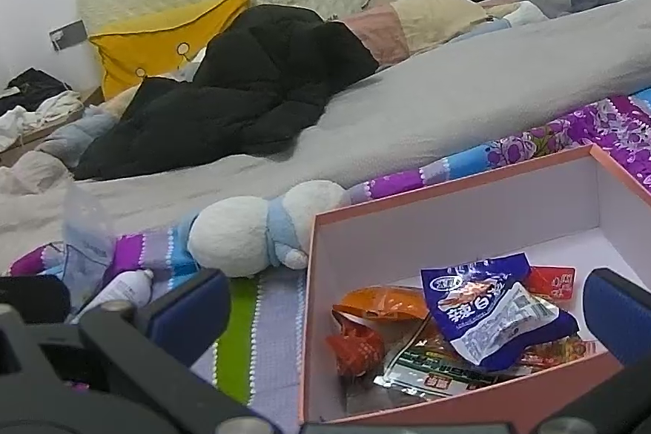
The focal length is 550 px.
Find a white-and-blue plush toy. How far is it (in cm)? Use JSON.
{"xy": [244, 234], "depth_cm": 67.6}
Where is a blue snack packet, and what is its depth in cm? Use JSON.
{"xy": [483, 307], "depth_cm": 51.0}
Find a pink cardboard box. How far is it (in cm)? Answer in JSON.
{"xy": [569, 207], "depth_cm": 64.5}
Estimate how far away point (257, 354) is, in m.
0.58
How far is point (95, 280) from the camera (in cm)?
66.4
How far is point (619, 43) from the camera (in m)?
1.01
